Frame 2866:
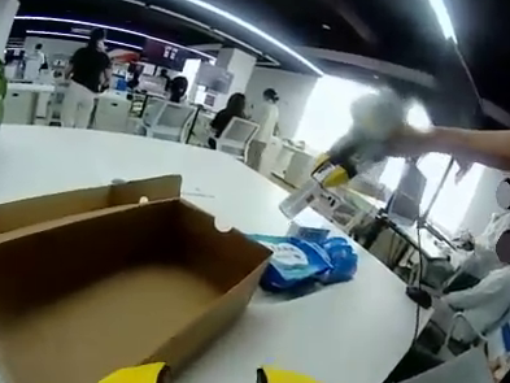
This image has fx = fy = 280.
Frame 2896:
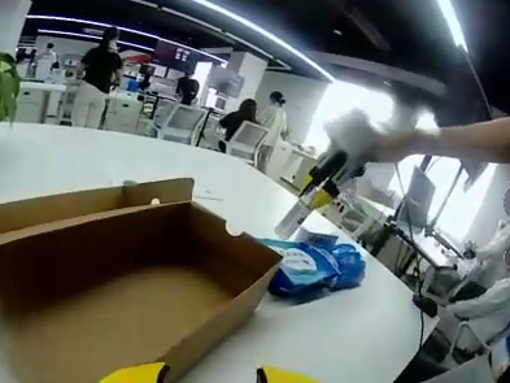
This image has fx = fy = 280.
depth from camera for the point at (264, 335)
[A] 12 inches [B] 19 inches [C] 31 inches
A
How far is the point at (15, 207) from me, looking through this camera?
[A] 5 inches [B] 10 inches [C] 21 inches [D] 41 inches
B
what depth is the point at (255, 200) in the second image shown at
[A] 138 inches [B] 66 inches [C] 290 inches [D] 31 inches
D
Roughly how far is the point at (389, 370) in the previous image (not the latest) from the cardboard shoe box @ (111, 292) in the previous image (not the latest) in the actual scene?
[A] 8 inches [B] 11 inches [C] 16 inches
C
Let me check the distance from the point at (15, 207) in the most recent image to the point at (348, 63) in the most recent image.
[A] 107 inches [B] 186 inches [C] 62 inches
B
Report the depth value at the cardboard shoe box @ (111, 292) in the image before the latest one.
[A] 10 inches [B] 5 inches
A
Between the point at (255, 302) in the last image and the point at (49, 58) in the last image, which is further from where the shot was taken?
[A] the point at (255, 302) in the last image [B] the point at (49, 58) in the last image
B
